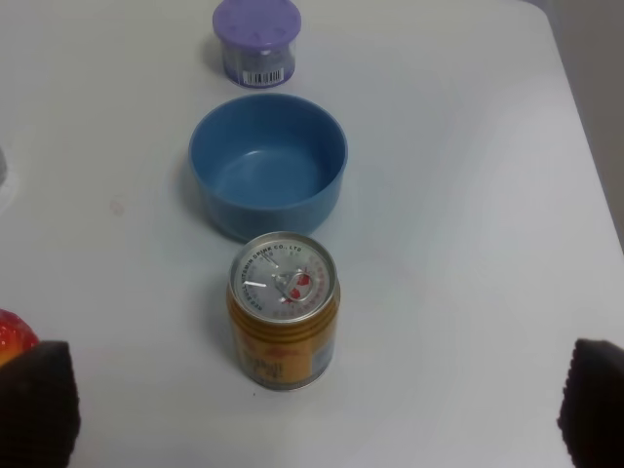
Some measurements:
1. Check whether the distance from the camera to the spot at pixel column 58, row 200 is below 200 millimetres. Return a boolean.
False
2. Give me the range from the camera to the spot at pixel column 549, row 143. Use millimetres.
The depth is 518 millimetres.
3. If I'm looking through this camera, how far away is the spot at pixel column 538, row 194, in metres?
The spot at pixel column 538, row 194 sits about 0.483 metres away.
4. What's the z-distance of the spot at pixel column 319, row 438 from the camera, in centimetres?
Depth: 36.0 centimetres.
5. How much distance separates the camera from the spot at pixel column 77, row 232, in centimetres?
Its depth is about 44.8 centimetres.
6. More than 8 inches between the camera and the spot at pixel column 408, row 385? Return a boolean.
True
